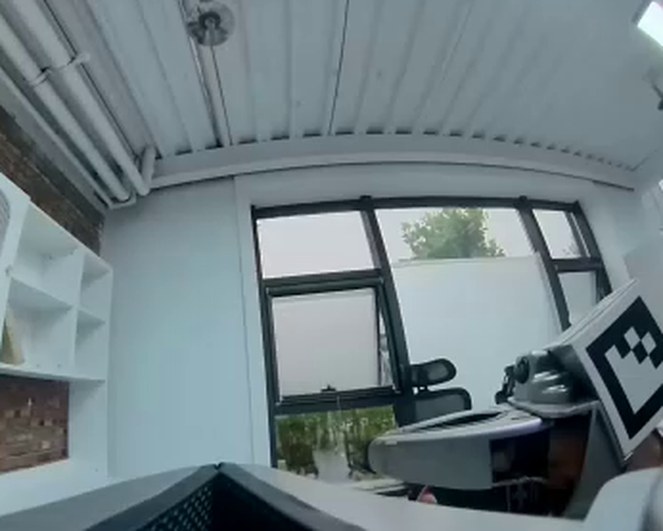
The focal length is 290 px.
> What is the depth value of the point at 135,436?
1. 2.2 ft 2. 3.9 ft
2. 3.9 ft
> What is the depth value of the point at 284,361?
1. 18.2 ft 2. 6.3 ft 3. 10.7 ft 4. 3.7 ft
2. 6.3 ft
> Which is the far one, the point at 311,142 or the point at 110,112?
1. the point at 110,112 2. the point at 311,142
2. the point at 311,142
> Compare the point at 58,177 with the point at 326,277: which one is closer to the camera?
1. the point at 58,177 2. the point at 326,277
1. the point at 58,177
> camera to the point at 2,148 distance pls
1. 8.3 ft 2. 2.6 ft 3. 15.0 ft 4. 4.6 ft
2. 2.6 ft
